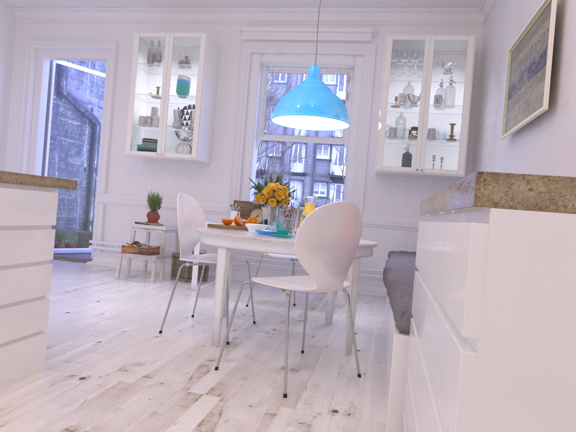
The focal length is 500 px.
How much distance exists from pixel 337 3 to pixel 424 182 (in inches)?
79.7

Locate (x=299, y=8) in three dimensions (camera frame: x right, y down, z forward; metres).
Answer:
(0.12, -2.19, 5.25)

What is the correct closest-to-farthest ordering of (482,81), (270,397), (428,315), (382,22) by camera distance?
1. (428,315)
2. (270,397)
3. (482,81)
4. (382,22)

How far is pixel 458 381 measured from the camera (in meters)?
0.64

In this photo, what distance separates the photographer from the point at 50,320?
9.94ft

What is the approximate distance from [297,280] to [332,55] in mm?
3470

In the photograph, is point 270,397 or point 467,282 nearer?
point 467,282

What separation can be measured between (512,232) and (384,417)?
1547mm

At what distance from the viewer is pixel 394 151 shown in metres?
4.73

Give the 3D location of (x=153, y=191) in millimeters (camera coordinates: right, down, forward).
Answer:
(-1514, -276, 5629)

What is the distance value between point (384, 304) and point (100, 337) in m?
2.68

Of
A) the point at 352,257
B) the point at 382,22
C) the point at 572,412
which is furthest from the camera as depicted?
the point at 382,22

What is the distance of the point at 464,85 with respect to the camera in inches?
182

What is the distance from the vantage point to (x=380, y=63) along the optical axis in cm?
516

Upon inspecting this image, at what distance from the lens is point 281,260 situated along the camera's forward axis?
17.3ft

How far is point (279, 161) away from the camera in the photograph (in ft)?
28.8

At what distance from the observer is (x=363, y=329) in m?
3.49

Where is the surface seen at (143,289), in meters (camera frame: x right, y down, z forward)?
(-1.27, 0.64, 4.36)

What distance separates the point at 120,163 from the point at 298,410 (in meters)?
4.45

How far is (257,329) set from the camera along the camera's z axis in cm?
322

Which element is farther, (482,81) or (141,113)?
(141,113)

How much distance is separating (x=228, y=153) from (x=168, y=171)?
722 millimetres

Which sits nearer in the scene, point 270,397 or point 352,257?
point 270,397
